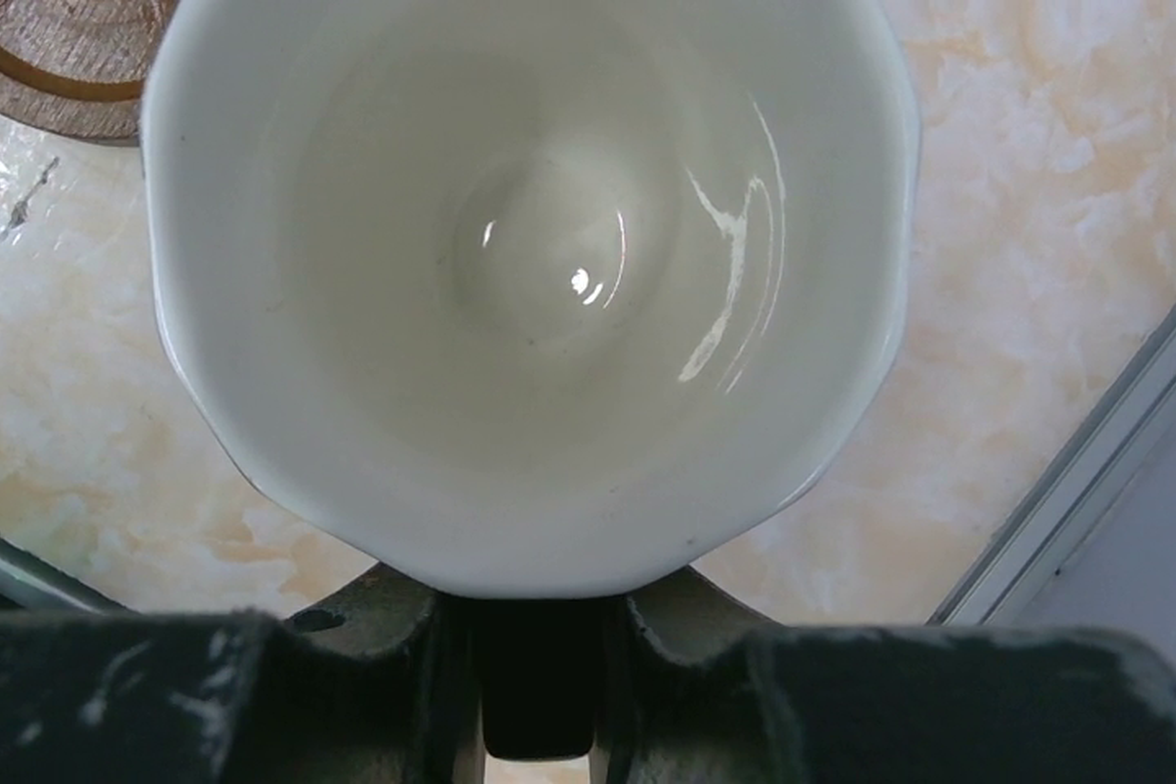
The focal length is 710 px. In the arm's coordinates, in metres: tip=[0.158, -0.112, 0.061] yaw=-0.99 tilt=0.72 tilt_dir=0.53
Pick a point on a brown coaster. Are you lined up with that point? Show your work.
Brown coaster: at (48, 57)
Where the gripper would land if it went straight down: (537, 494)
Error right in the picture: about -0.120 m
Error up in the picture: about 0.099 m
Picture right, in the arm's axes = (cos(yaw), sin(yaw)) = (cos(-0.99), sin(-0.99)) = (0.549, -0.836)
Picture up, in the arm's axes = (-sin(yaw), cos(yaw)) = (0.836, 0.549)
Move = error right * picture right + error up * picture up = -0.120 * (0.549, -0.836) + 0.099 * (0.836, 0.549) = (0.017, 0.155) m
New position = tip + move = (0.158, -0.112) + (0.017, 0.155) = (0.175, 0.043) m
Distance to move = sqrt(0.017^2 + 0.155^2) = 0.156 m
Lined up (within 0.02 m)? 0.156 >= 0.02, so no
